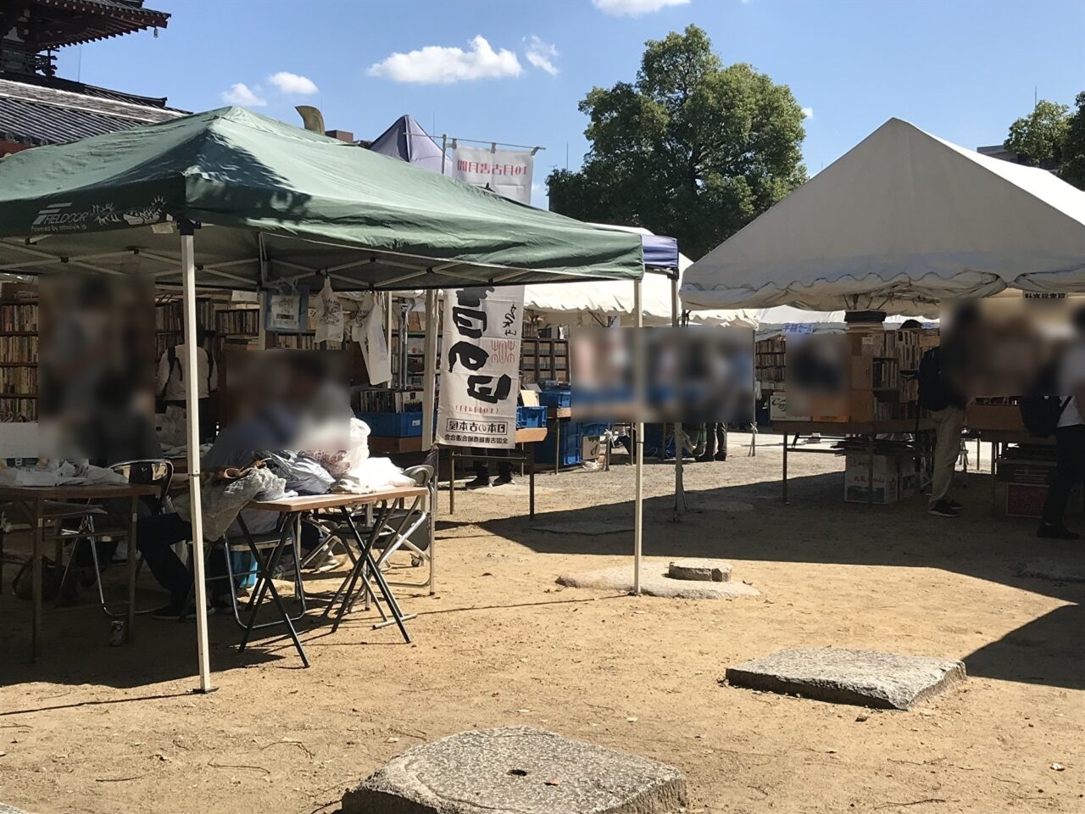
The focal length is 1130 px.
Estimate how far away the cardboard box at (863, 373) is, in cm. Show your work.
Edge pixels: (862, 356), (861, 390)
Actual span: about 34.7 cm
Span in the image = sqrt((862 - 861)^2 + (390 - 356)^2) = 34 px
Depth = focal length * actual span / span in the image = 1130 * 34.7 / 34 = 1153.3 cm
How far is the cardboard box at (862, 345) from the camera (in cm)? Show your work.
Edge pixels: (846, 335), (884, 335)
Actual span: about 39.5 cm
Span in the image = 884 - 846 = 38 px
Depth = focal length * actual span / span in the image = 1130 * 39.5 / 38 = 1174.6 cm
